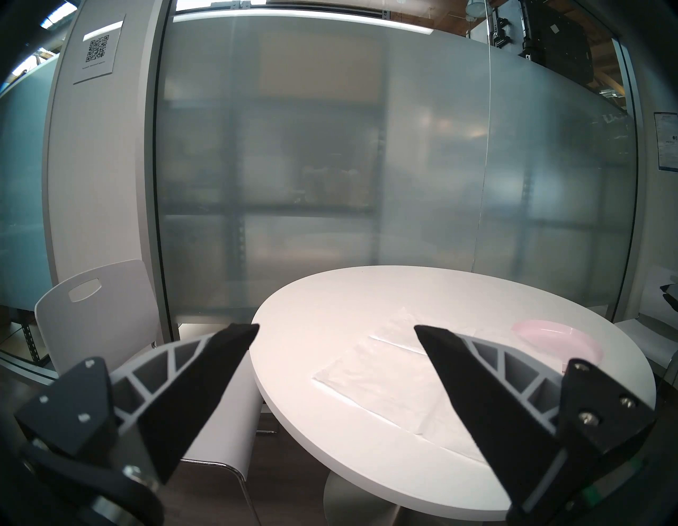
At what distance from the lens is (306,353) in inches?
16.79

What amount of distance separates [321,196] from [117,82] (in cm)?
90.8

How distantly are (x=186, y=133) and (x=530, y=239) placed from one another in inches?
62.48

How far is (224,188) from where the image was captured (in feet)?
3.178

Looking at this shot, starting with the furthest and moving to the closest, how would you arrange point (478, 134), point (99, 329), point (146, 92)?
1. point (478, 134)
2. point (146, 92)
3. point (99, 329)

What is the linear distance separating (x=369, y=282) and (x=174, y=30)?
1.226 metres

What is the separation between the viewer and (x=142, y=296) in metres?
0.780

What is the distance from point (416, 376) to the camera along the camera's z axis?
378 mm

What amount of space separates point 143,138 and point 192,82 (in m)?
0.281

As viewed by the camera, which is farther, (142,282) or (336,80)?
(336,80)

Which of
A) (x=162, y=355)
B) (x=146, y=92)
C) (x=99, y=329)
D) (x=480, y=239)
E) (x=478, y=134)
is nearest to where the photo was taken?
(x=162, y=355)

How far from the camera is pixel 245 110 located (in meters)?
0.909

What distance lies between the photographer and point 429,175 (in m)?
1.044

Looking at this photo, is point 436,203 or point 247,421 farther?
point 436,203

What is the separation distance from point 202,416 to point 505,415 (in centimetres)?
9.1

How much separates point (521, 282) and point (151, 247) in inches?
66.23

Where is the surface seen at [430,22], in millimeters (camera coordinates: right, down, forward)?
(405, -1042, 937)

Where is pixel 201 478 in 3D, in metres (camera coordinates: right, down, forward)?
(-0.513, 0.815, 0.802)

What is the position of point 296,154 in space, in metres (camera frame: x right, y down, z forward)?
(-0.156, -0.412, 0.970)

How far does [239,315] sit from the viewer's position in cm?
109.9

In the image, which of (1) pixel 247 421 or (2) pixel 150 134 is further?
(2) pixel 150 134

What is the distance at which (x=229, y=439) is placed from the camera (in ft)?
1.767

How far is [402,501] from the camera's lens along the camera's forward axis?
8.14 inches
